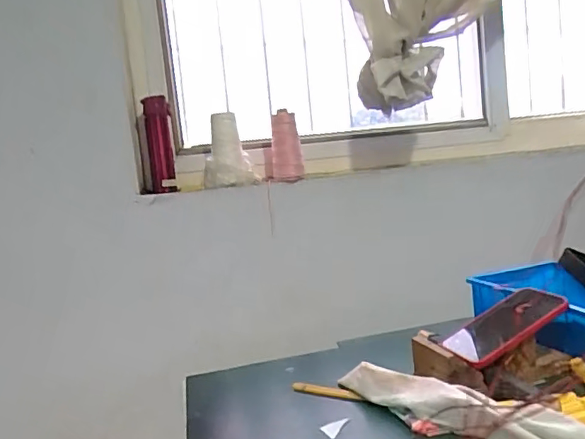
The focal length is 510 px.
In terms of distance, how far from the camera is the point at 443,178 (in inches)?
52.70

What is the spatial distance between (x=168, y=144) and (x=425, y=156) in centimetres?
65.7

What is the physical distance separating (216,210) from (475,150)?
726mm

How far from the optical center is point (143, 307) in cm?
120.8

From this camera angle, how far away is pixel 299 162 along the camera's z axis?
115.8 centimetres

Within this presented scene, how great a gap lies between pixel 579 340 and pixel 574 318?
0.096 feet

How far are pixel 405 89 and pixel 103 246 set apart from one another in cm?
80.5

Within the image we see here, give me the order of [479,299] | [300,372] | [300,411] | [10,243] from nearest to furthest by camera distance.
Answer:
[300,411] → [300,372] → [479,299] → [10,243]

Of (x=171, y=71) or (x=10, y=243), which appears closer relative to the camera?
(x=171, y=71)

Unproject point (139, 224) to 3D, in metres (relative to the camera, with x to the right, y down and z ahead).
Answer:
(-0.350, 0.011, 1.170)

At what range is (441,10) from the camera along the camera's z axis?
121.0cm

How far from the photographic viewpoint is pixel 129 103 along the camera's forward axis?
1114 millimetres

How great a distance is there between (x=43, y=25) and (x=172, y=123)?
42.6 centimetres

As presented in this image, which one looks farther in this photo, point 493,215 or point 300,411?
point 493,215

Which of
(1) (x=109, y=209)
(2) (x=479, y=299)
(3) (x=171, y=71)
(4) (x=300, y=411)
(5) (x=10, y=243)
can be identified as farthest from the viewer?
(5) (x=10, y=243)

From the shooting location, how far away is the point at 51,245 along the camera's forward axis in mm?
1361

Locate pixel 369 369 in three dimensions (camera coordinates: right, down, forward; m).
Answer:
(0.098, 0.191, 0.648)

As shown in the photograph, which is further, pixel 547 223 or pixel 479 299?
pixel 547 223

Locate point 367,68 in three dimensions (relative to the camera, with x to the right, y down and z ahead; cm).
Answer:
(16.7, -33.6, 113.6)

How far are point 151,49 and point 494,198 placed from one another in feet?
3.164

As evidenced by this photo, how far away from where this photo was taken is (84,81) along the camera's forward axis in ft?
3.865

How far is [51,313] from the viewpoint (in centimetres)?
125.9

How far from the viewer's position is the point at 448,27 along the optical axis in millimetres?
1303
